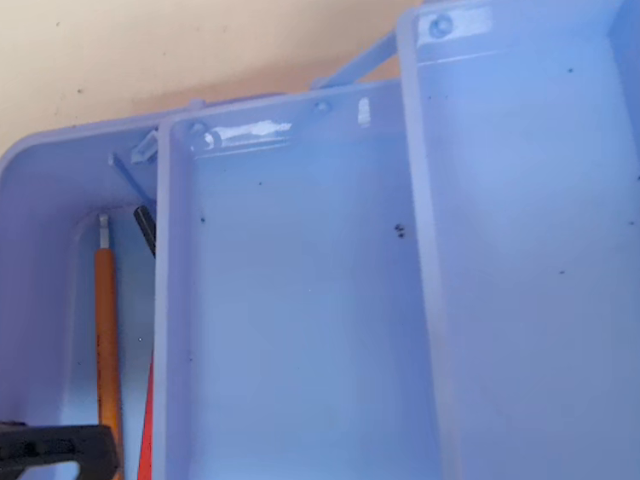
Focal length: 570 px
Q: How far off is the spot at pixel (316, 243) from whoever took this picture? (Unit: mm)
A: approximately 218 millimeters
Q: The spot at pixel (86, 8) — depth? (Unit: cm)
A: approximately 36.6 centimeters
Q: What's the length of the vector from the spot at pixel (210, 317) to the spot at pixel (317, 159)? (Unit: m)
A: approximately 0.071 meters
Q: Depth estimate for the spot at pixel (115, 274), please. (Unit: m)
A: approximately 0.296 meters
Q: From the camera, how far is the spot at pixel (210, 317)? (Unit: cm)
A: approximately 20.8 centimeters
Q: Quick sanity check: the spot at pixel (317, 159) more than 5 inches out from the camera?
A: yep
